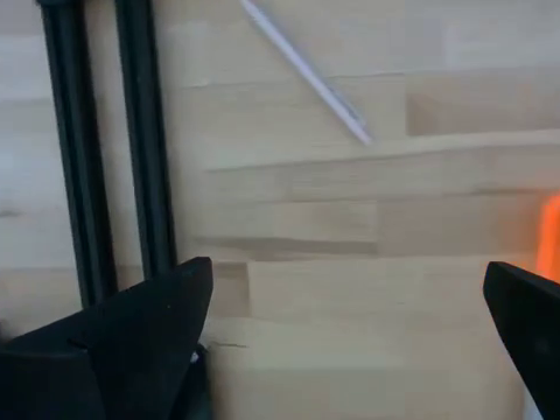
How far does the surface at <348, 208> lie from the point of view of this shot?
[A] 29.5 centimetres [B] 19.5 centimetres
=> [A]
what's the real distance the surface at <120, 134> to the surface at <364, 258>
[A] 34.6 centimetres [B] 21.9 centimetres
=> [B]
What depth does the camera see the surface at <390, 72> at?
[A] 27.6 centimetres [B] 9.8 centimetres [C] 16.4 centimetres
=> [A]
Using depth, how far is the surface at <390, 72> from the surface at <4, 84>?
[A] 30.6 centimetres [B] 15.4 centimetres
=> [A]
